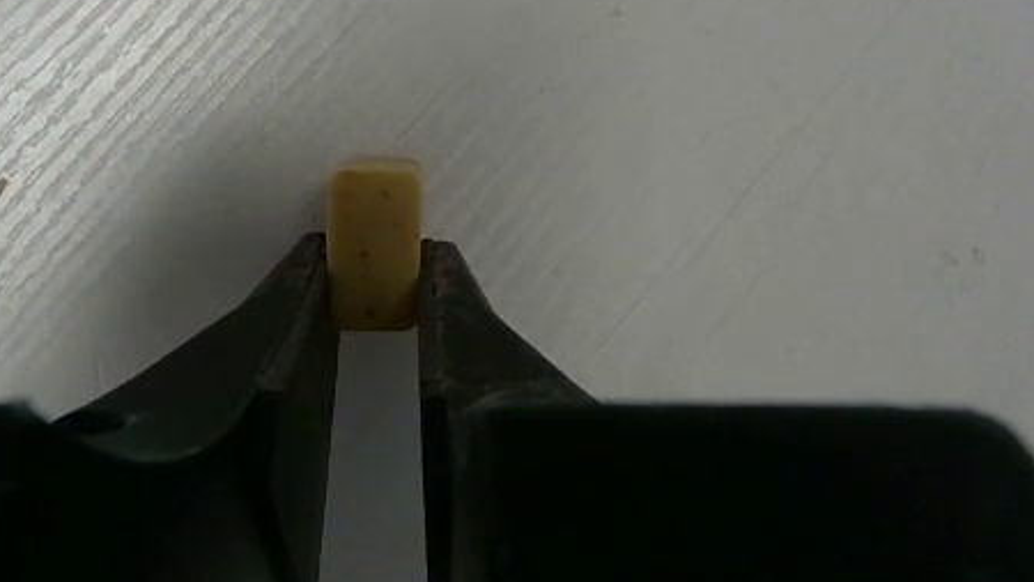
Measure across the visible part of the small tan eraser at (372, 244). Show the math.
True size ≈ 1.4 cm
Edge pixels: (327, 244), (419, 244)
Size in the image = 419 − 327 = 92 px
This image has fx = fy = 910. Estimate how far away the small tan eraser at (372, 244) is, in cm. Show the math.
Depth = focal length × true size / size in the image = 910 × 1.4 / 92 = 13.8 cm
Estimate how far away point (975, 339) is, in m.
0.186
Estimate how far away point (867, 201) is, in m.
0.179
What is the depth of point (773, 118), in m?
0.174
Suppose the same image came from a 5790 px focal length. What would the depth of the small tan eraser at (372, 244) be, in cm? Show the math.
Depth = focal length × true size / size in the image = 5790 × 1.4 / 92 = 88.1 cm
